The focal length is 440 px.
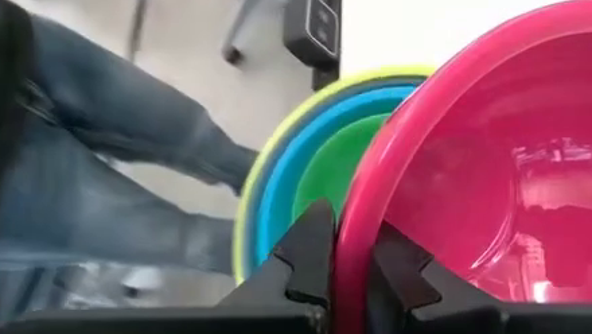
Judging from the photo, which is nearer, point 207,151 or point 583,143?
point 583,143

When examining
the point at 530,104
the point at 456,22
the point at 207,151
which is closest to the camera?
the point at 530,104

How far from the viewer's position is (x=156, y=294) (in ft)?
4.61

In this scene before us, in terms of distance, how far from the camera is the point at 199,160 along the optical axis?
93.6cm

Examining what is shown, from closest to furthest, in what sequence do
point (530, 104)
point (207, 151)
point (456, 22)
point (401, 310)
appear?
point (401, 310)
point (530, 104)
point (456, 22)
point (207, 151)

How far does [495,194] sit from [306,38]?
0.25 meters

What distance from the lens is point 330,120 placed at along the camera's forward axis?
0.25 m

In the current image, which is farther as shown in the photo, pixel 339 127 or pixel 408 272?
pixel 339 127

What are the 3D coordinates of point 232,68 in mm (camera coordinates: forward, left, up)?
(1577, 234, 362)

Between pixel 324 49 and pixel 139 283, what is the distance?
1.23m

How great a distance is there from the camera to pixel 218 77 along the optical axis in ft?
5.25

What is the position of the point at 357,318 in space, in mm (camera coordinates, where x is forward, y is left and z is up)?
(82, -11, -28)

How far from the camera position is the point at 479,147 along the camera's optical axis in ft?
0.41

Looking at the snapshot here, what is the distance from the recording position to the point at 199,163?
94.3cm

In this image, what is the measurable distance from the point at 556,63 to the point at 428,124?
54 millimetres

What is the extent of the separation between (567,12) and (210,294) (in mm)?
1316

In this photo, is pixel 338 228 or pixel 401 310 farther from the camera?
pixel 338 228

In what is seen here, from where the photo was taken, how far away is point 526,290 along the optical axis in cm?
13.3

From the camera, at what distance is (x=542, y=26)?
86 millimetres

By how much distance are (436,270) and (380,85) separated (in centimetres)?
18.9

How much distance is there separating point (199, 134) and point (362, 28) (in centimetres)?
58.5

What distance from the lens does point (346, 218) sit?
0.08 metres

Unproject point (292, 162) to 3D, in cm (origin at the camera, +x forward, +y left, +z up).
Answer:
(25.2, 0.2, 0.3)
